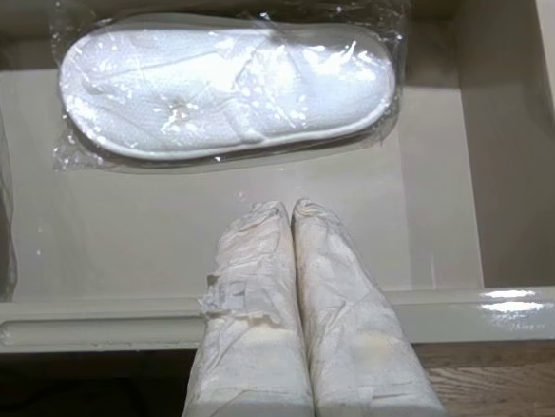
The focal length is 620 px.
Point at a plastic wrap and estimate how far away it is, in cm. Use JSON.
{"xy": [201, 87], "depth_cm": 50.6}
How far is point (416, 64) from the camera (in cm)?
54.2
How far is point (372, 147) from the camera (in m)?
0.53
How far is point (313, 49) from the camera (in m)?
0.50
